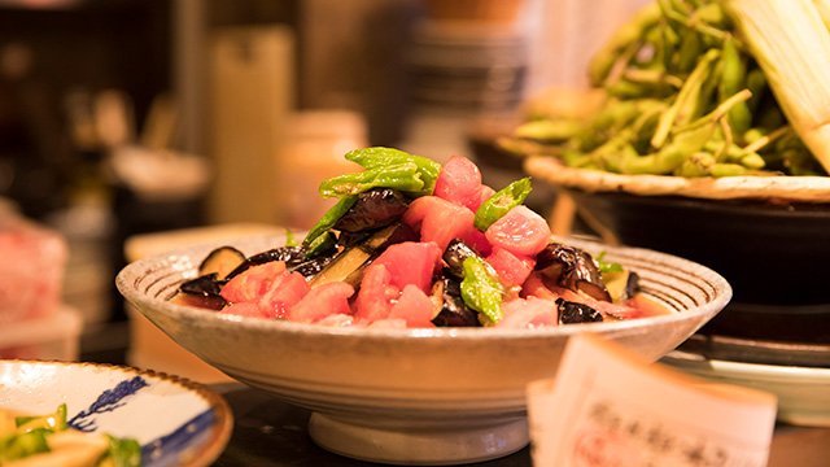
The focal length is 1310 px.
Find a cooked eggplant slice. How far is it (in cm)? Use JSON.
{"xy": [358, 257], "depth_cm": 62.3}
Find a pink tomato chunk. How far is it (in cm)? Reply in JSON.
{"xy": [438, 219], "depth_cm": 60.9}
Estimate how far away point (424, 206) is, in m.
0.616
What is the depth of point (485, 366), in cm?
53.8
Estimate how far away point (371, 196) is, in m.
0.609
